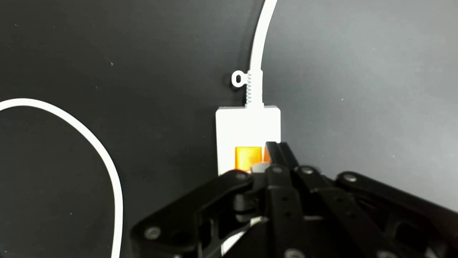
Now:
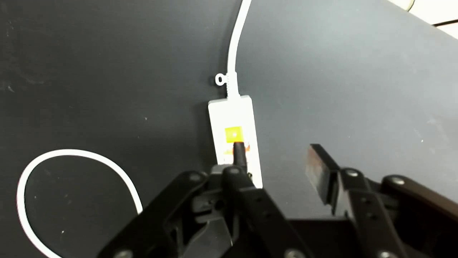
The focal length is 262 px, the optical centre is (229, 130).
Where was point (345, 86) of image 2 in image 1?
[403, 76]
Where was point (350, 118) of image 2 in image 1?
[400, 125]
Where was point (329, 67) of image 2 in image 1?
[385, 43]
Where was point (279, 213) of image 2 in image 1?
on the gripper
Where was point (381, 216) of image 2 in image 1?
on the gripper
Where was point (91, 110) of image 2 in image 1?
[42, 33]
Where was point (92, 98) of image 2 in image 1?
[46, 17]
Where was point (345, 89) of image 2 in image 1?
[402, 80]
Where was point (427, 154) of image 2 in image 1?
out of view
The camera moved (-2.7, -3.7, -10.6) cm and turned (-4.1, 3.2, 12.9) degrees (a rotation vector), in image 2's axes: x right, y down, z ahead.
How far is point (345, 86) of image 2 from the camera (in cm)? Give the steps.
In image 1: (403, 76)
Lens distortion: small
Without the rotation = (403, 76) rotated by (4.1, -3.2, -12.9) degrees = (368, 23)
Disparity in y = 23 − 86 = -63 px
Pixels from centre = 23 − 130 = -107 px
Depth = (focal length × move down − pixels from centre × move ahead) ÷ disparity = (262 × (-3.7) − (-107) × (-10.6)) ÷ (-63) = (-969.4 − 1134.2) ÷ (-63) = -2103.6 ÷ (-63) = 33.4 cm
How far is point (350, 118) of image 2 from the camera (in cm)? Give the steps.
In image 1: (400, 125)
Lens distortion: small
Without the rotation = (400, 125) rotated by (4.1, -3.2, -12.9) degrees = (374, 71)
Disparity in y = 71 − 118 = -47 px
Pixels from centre = 71 − 130 = -59 px
Depth = (focal length × move down − pixels from centre × move ahead) ÷ disparity = (262 × (-3.7) − (-59) × (-10.6)) ÷ (-47) = (-969.4 − 625.4) ÷ (-47) = -1594.8 ÷ (-47) = 33.9 cm
